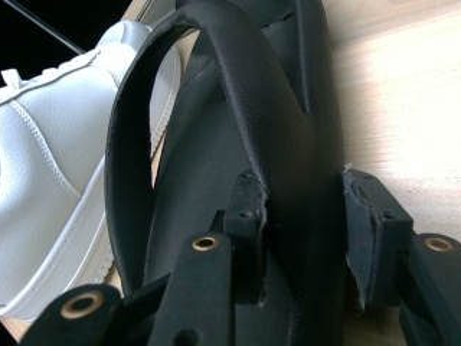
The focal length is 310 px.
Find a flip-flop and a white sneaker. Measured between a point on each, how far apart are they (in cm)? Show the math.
Flip-flop: at (255, 120), depth ≈ 8.6 cm
White sneaker: at (41, 247), depth ≈ 18.1 cm
Difference across the image ≈ 14.4 cm
Depth difference = 18.1 − 8.6 = 9.5 cm
Distance = √(difference across the image² + depth difference²) = √(14.4² + 9.5²) = 17.3 cm
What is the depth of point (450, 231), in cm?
10.1
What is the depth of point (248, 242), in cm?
7.2
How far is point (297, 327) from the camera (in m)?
0.078
